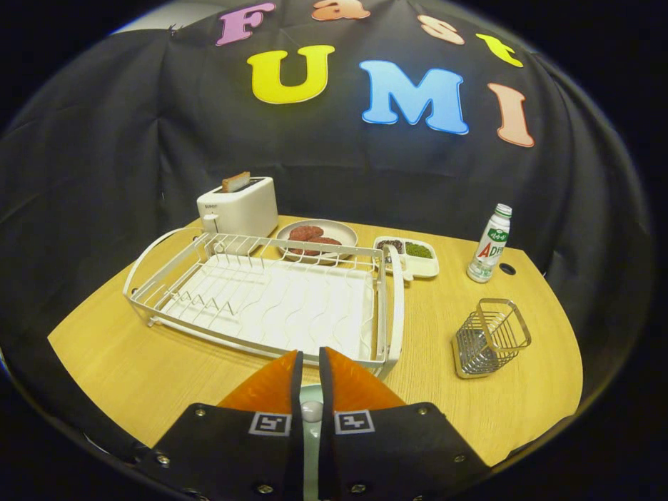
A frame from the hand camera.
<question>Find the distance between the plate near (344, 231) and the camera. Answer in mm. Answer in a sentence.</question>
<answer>From where the picture was taken, the plate near (344, 231) is about 636 mm away.</answer>
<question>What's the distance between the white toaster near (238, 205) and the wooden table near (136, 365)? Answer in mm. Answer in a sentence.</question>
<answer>The distance separating the white toaster near (238, 205) and the wooden table near (136, 365) is roughly 399 mm.</answer>
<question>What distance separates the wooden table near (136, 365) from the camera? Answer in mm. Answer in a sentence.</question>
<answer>The wooden table near (136, 365) lies at roughly 215 mm from the camera.</answer>
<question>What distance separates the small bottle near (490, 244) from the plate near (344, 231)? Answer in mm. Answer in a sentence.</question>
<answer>The distance from the small bottle near (490, 244) to the plate near (344, 231) is 378 mm.</answer>
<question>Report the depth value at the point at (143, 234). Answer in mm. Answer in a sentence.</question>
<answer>By my estimate, the point at (143, 234) is 732 mm from the camera.</answer>
